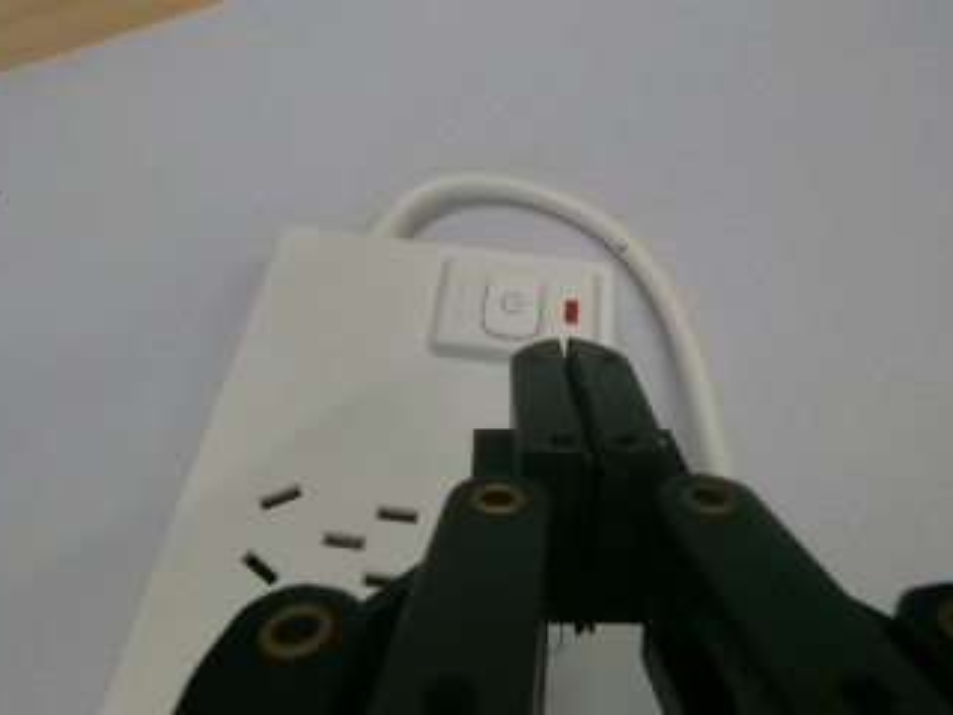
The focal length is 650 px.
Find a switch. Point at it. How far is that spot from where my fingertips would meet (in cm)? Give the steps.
Where the fingertips would meet: at (553, 400), depth ≈ 11.4 cm
Switch: at (513, 296), depth ≈ 15.3 cm
Ahead = object depth − fingertip depth = 15.3 − 11.4 = 3.9 cm
Right of the fingertips ≈ -0.6 cm
Down from the fingertips ≈ -2.2 cm
Distance = √(ahead² + right² + down²) = √(3.9² + (-0.6)² + (-2.2)²) = 4.5 cm
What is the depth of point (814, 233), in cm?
20.5
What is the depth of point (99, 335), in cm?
17.4
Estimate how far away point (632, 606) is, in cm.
7.9
